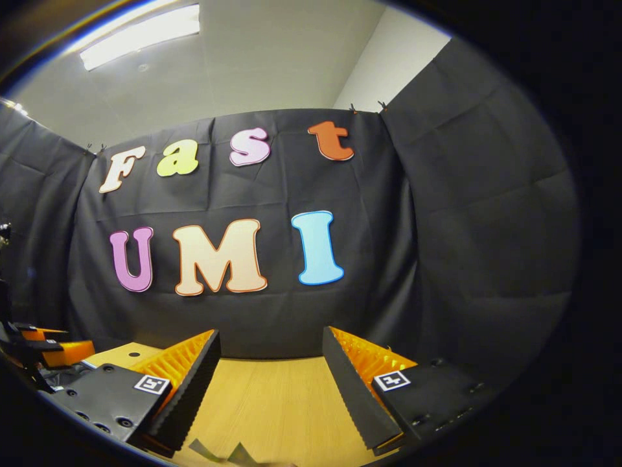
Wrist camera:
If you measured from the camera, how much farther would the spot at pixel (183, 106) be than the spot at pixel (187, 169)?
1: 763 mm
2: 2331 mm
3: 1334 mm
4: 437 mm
1

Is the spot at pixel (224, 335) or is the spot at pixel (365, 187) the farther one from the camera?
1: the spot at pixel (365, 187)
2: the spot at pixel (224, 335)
1

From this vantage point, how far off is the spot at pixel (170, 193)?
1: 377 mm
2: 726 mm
2

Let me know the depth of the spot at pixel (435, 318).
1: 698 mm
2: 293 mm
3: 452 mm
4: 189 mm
1

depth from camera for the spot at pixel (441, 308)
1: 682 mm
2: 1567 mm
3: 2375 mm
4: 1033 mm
1

